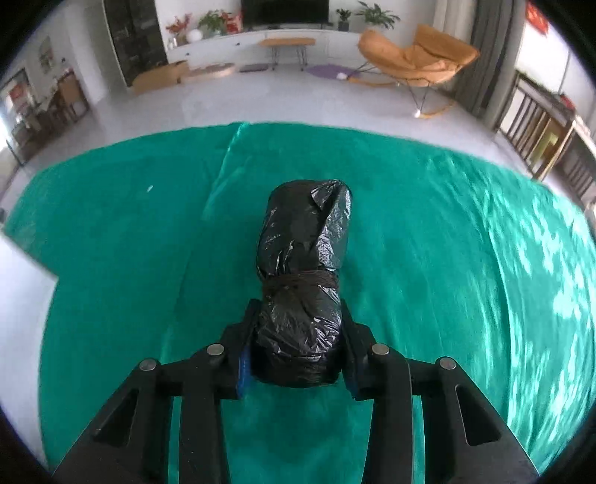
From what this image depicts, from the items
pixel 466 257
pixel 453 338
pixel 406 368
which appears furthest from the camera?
pixel 466 257

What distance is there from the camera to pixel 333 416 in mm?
100

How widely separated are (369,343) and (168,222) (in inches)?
6.64

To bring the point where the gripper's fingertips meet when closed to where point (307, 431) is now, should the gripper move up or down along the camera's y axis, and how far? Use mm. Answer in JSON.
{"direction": "down", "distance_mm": 65}

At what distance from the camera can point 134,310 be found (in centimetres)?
13.2

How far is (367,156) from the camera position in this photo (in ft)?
0.654

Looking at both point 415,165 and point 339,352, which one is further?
point 415,165

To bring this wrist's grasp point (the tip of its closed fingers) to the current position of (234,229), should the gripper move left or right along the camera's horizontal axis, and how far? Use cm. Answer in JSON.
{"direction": "left", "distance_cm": 4.5}

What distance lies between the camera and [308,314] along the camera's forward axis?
3.50 inches

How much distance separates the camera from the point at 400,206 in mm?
169

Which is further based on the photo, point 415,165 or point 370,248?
point 415,165

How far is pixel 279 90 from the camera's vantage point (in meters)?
1.420

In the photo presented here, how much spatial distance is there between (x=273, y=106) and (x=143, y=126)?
105.0 cm

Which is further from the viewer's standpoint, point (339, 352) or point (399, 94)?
point (399, 94)

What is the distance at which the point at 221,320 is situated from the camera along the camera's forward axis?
13.0cm

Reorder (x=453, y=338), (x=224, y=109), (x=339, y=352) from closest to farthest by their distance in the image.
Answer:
(x=339, y=352), (x=453, y=338), (x=224, y=109)

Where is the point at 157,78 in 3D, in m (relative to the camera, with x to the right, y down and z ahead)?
(-1.489, -1.825, 1.648)

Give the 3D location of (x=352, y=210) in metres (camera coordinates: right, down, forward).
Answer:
(0.043, -0.028, 0.167)

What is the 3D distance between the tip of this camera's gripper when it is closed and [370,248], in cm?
6.5

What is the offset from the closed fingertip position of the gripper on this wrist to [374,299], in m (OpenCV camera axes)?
(0.047, -0.004, 0.005)

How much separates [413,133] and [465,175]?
1.227 metres

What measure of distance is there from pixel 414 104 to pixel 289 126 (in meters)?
1.754

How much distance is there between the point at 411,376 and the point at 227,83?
220.6cm

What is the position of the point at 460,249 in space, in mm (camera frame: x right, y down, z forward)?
(131, 2, 149)

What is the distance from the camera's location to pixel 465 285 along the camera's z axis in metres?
0.135

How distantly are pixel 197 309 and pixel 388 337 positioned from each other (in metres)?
0.119

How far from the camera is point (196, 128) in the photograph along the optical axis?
235 mm
